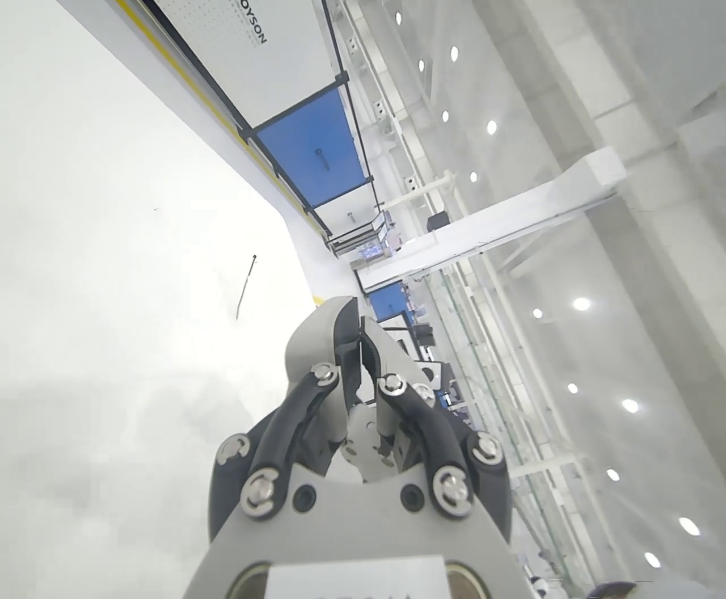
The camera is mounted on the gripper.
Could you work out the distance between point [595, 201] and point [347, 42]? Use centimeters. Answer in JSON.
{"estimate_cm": 443.5}
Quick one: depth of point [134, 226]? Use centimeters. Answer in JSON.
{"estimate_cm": 25.0}
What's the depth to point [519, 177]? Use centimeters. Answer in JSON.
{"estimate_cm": 315.3}
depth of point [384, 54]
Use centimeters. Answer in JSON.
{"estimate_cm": 441.3}
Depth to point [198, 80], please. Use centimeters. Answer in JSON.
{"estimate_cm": 146.6}
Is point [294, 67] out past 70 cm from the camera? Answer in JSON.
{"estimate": true}
